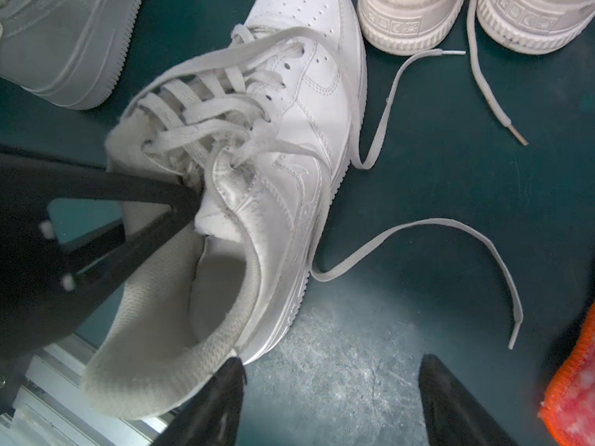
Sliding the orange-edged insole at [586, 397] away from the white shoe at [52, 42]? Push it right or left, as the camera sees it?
right
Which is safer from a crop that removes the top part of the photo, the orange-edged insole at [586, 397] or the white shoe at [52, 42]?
the orange-edged insole
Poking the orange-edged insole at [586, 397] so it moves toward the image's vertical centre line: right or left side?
right
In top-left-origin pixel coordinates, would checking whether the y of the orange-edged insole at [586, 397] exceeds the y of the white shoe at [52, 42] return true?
yes
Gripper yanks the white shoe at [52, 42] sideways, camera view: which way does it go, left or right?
right
